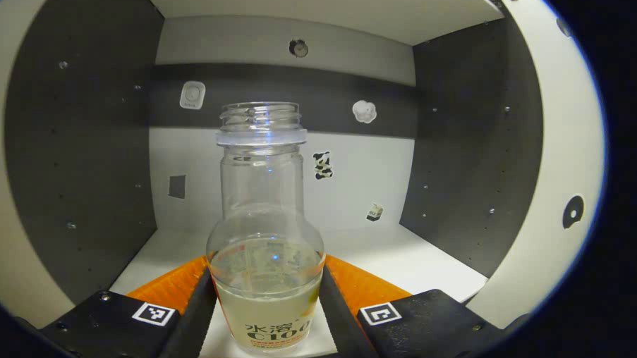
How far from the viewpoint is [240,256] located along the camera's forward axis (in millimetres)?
93

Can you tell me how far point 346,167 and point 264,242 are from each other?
30.5 cm

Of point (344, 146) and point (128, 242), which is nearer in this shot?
point (128, 242)

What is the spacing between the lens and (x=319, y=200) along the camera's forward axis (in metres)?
0.387

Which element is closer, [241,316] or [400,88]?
[241,316]

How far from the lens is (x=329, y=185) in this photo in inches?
15.18

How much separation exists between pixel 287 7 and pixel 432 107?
32.0 centimetres

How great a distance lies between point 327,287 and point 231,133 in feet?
0.341

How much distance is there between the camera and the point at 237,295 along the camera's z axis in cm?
9.2

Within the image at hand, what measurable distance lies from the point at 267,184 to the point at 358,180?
12.79 inches

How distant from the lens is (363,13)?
10.64 inches

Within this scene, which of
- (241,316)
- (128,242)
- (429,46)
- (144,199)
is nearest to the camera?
(241,316)

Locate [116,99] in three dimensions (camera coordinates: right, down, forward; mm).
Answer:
(-222, -99, 162)

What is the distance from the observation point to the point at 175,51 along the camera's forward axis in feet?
0.807

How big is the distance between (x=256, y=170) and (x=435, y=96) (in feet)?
1.310

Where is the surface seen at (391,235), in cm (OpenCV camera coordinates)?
(14.7, 12.6, 41.5)

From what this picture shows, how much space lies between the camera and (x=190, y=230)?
32.7 centimetres

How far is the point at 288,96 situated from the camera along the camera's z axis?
1.063 ft

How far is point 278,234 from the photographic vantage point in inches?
3.84

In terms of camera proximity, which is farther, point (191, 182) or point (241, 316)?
point (191, 182)

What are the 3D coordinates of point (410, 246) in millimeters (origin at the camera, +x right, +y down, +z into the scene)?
(171, 138, 371)

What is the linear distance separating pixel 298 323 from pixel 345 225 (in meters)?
0.320

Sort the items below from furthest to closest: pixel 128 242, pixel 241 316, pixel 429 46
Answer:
1. pixel 429 46
2. pixel 128 242
3. pixel 241 316
